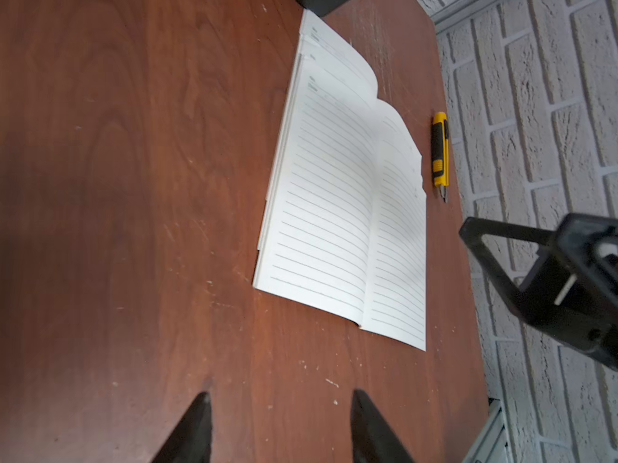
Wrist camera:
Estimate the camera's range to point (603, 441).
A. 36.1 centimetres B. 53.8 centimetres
B

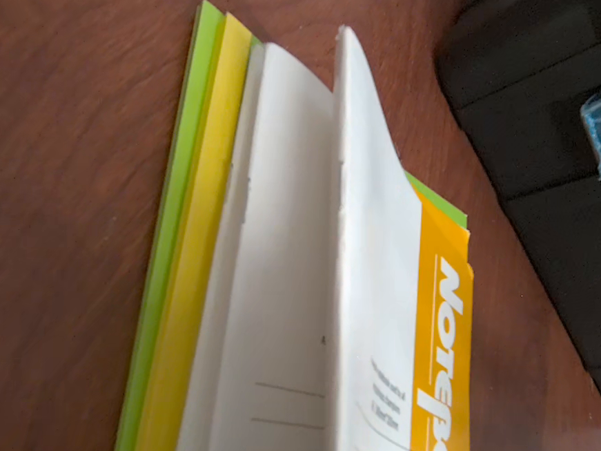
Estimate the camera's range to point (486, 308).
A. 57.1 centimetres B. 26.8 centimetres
B

